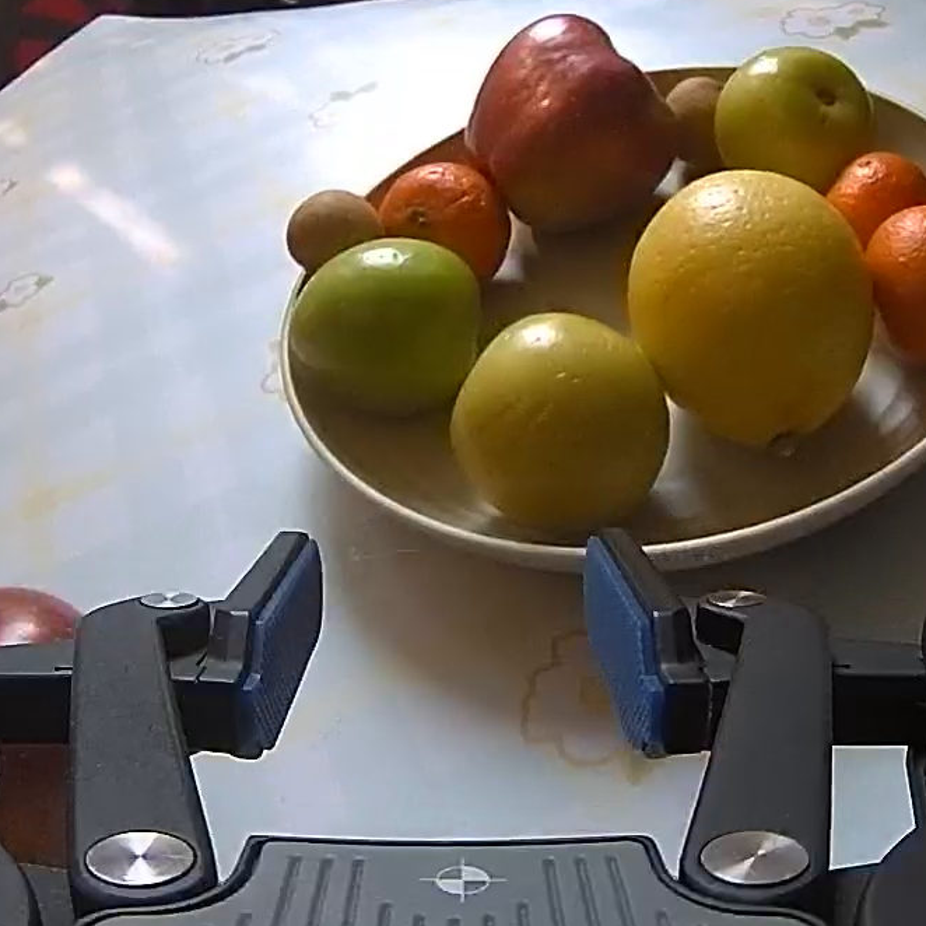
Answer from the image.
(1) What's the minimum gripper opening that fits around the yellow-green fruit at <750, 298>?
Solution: It measures about 52 mm.
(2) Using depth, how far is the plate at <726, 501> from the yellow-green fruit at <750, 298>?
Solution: Just about 48 mm.
